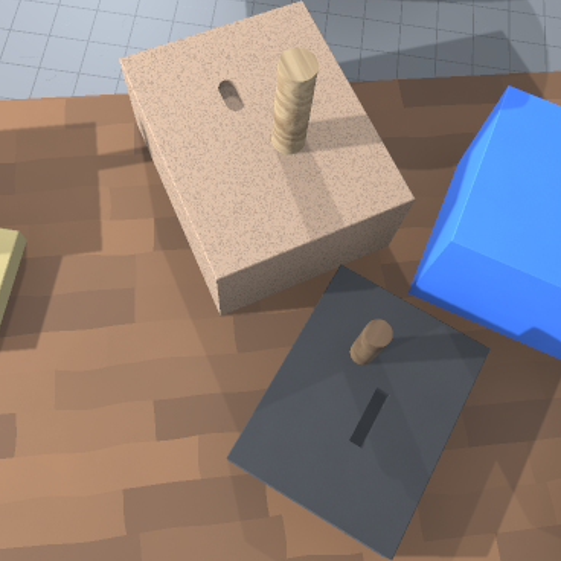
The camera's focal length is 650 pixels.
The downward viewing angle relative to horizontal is 72°.
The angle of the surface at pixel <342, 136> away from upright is 90°.
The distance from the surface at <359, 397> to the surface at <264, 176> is 11 cm.
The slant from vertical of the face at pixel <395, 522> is 90°.
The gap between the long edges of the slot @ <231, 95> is 1 cm.
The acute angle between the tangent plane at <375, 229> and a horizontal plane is 90°.
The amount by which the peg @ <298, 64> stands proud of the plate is 6 cm.
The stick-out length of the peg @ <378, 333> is 4 cm.
